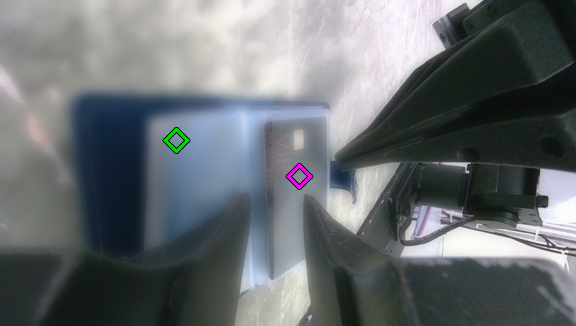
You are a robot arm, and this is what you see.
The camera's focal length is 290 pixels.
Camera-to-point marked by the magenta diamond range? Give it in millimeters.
~165 mm.

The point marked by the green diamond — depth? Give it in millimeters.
~111 mm.

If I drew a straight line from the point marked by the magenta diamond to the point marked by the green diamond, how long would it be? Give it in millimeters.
~75 mm.

